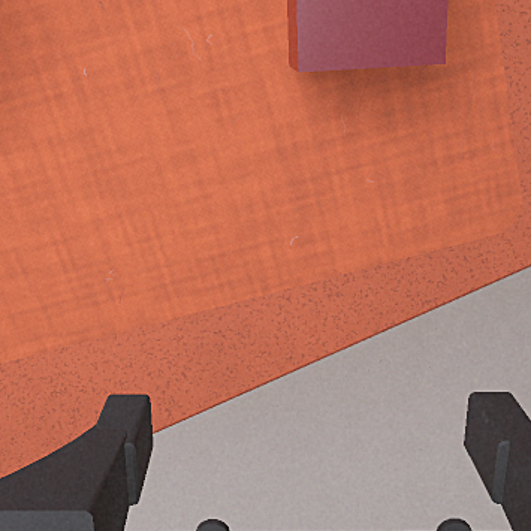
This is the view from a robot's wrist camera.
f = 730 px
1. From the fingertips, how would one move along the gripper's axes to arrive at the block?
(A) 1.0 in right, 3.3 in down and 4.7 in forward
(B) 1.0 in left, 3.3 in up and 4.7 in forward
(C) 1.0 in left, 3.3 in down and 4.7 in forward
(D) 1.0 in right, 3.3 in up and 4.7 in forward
D
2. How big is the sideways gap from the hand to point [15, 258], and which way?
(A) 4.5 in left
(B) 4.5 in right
A
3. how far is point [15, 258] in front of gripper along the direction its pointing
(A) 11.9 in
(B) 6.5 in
B
